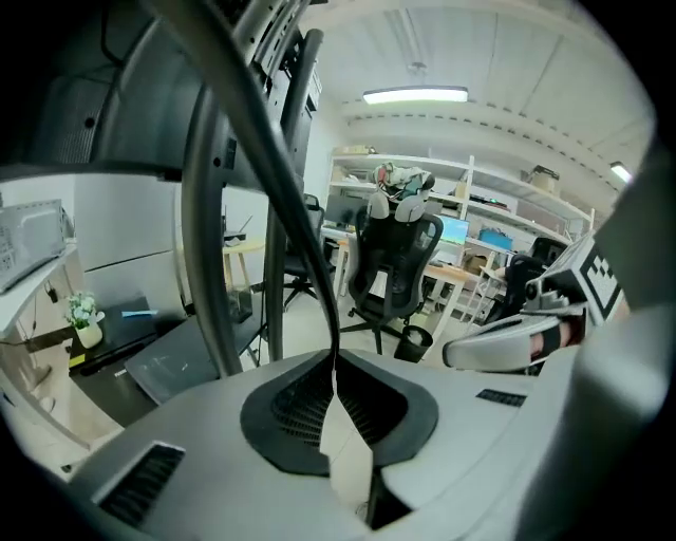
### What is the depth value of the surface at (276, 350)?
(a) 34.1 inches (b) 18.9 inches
(b) 18.9 inches

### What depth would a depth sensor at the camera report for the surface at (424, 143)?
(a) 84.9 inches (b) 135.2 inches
(a) 84.9 inches

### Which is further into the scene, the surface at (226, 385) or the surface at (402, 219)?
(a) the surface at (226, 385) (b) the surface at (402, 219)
(b) the surface at (402, 219)

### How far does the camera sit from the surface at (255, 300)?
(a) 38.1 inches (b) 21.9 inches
(b) 21.9 inches

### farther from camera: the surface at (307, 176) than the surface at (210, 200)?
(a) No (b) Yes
(b) Yes

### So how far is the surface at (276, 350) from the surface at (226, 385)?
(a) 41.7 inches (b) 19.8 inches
(b) 19.8 inches

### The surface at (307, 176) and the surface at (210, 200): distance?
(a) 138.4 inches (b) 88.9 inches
(b) 88.9 inches

